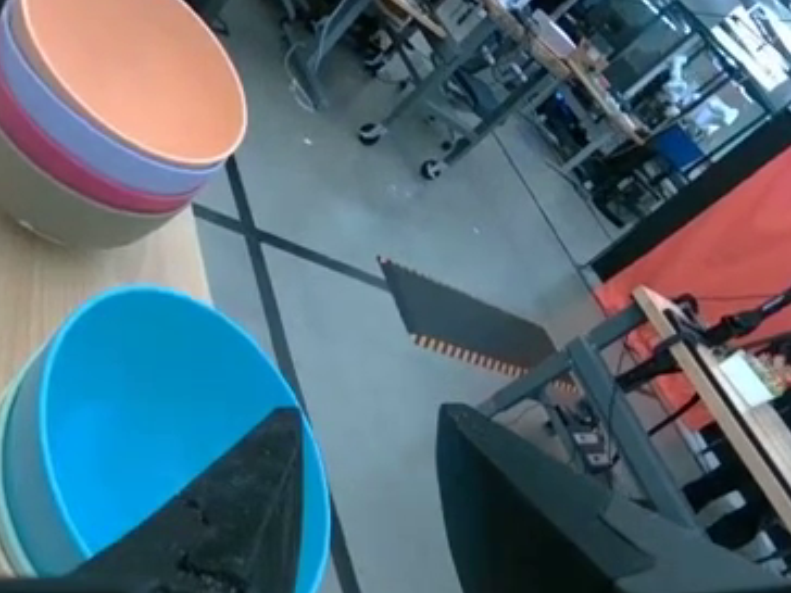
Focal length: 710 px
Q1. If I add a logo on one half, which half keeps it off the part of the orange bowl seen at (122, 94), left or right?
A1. right

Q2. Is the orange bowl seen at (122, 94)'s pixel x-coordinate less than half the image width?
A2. yes

